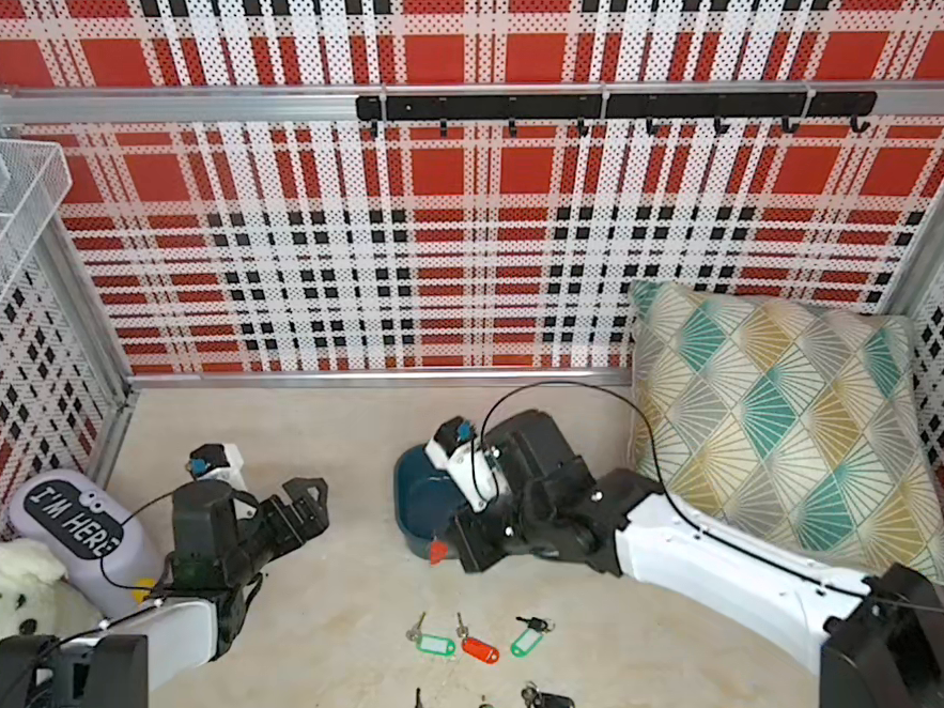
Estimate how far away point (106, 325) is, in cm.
120.2
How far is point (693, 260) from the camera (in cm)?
113.3
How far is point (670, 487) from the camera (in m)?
0.961
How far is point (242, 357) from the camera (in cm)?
126.3
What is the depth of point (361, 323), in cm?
123.4
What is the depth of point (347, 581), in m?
1.016
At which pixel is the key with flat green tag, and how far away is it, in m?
(442, 646), 0.948 m
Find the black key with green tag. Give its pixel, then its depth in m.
(527, 640), 0.954 m
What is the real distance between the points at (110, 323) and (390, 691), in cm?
71.9
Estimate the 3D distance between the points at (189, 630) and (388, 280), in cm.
66.4
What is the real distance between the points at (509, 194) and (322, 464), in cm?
45.7
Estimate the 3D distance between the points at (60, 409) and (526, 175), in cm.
73.2
